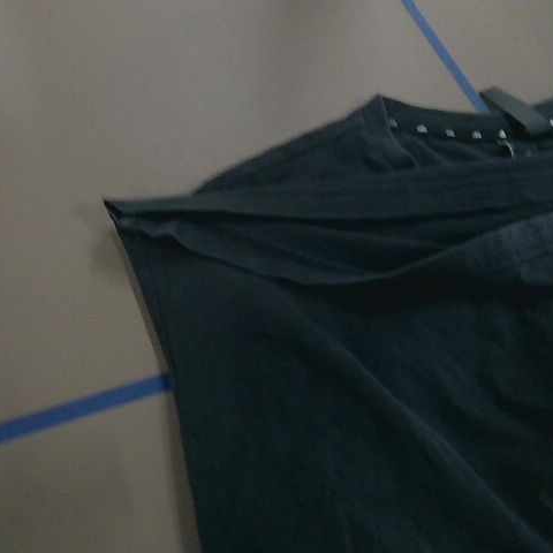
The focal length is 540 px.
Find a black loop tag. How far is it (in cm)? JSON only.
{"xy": [535, 123], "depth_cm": 38.6}
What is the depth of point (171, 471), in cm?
25.9
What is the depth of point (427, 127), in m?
0.371
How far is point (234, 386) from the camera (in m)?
0.276
